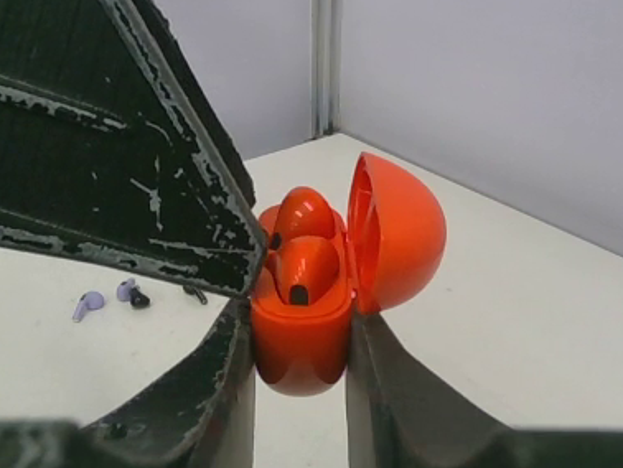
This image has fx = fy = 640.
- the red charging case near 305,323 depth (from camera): 0.12m.
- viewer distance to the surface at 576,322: 0.53m.
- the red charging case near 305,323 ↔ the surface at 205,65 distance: 0.74m.
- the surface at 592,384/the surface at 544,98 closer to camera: The surface at 592,384.
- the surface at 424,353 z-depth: 0.49m.
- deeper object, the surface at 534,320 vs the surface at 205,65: The surface at 205,65.
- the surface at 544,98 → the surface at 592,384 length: 0.33m.
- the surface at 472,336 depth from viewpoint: 0.51m.
